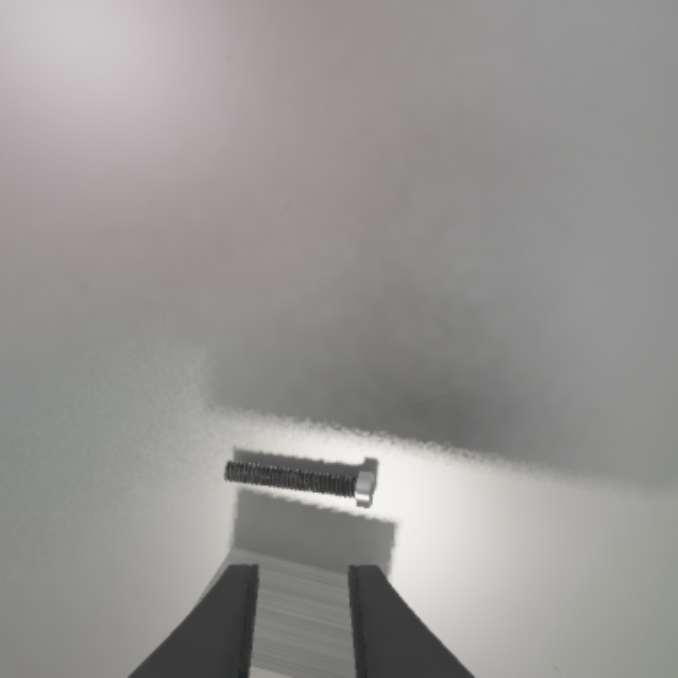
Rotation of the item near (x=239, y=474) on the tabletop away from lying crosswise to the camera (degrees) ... 4
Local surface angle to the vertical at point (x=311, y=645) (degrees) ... 0
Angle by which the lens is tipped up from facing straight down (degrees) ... 14
